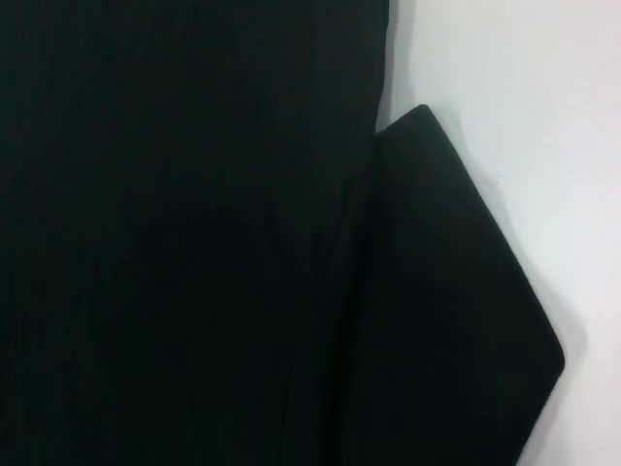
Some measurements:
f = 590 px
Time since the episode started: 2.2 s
Prompt: What's the as-the-crow-flies distance from the surface at 599,362 to the sleeve at 456,292?
Response: 4.8 cm.

Prompt: I want to know how far the surface at 408,320 is from the camera.
Response: 21.1 cm.

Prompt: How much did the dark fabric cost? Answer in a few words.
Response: Can't tell from the photo.

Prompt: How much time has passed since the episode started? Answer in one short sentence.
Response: 2.2 s have passed since the episode started.

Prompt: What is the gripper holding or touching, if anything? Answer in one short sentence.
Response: No gripper can be seen in the photo, so I can't tell whether it is holding or touching anything.

Prompt: Camera-to-sleeve at 456,292 range?
Response: 20.6 cm.

Prompt: Distance of the surface at 547,324 from the lens?
Response: 19.0 cm.

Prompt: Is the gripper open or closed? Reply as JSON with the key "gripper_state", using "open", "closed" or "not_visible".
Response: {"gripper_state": "not_visible"}

